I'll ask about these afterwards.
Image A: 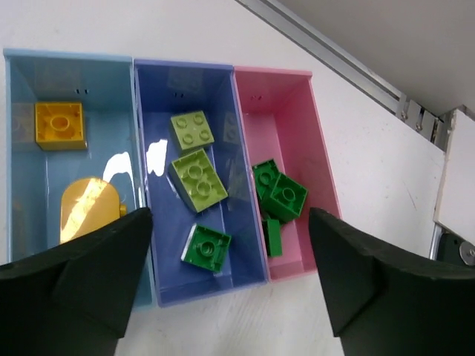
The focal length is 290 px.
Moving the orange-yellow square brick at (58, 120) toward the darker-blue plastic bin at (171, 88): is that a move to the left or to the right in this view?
Right
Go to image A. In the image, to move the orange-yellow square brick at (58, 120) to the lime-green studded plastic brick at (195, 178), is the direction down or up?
Down
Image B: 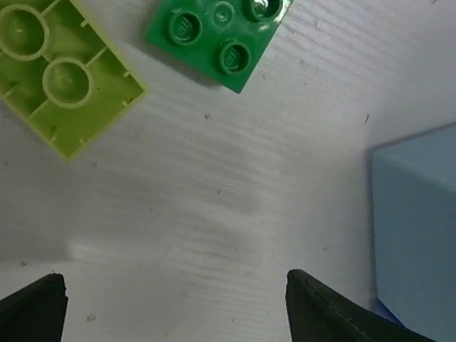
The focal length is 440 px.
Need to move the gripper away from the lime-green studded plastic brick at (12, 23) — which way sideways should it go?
Right
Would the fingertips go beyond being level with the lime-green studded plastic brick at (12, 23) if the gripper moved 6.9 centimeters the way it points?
Yep
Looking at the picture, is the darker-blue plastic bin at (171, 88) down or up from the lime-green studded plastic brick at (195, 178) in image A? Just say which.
Up
